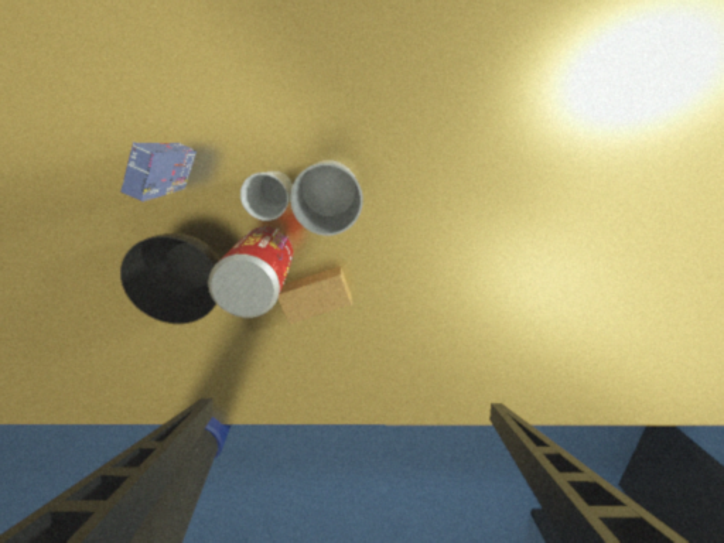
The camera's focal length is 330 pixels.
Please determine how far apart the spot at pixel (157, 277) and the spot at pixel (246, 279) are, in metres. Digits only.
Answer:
0.182
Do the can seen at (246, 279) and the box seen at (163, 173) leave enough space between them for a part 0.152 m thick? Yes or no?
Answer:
No
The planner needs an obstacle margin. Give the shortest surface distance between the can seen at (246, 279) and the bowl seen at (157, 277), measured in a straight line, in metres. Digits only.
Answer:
0.013
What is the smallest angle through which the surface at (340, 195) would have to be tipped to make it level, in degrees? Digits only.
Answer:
0
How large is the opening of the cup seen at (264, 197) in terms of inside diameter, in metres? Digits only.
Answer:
0.044
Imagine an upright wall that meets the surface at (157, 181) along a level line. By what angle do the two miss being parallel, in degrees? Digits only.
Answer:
0
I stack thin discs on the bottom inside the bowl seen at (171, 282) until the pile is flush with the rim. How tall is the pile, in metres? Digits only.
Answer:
0.055
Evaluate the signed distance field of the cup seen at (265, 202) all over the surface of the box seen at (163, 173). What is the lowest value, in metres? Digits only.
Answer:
0.073
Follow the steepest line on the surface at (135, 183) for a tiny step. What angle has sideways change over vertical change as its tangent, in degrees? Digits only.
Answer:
90
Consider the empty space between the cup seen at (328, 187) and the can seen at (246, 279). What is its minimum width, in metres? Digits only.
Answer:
0.043
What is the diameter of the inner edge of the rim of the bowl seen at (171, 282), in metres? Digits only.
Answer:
0.105
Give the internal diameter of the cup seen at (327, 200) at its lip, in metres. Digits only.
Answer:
0.067
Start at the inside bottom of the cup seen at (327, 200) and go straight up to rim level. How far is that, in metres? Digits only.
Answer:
0.082
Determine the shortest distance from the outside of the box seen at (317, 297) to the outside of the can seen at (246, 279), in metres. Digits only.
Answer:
0.017
